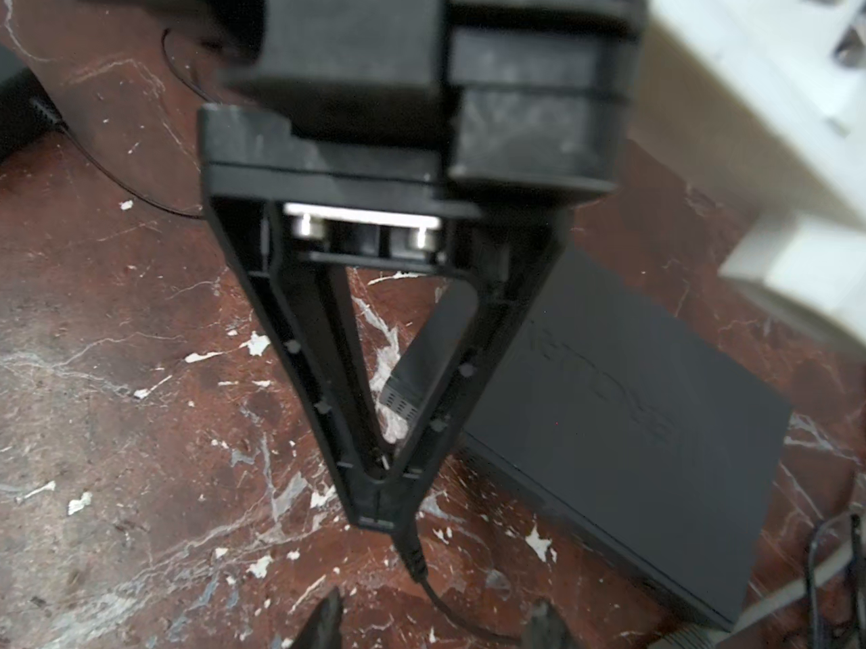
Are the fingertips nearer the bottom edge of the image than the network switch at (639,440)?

Yes.

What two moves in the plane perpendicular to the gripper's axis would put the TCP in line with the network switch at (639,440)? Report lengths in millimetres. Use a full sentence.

It's 88 millimetres to the right and 26 millimetres down in the gripper's frame.

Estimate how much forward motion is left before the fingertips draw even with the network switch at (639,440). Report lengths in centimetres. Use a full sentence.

Along the gripper's pointing direction, the network switch at (639,440) lies ahead of the fingertips by 9.1 centimetres.

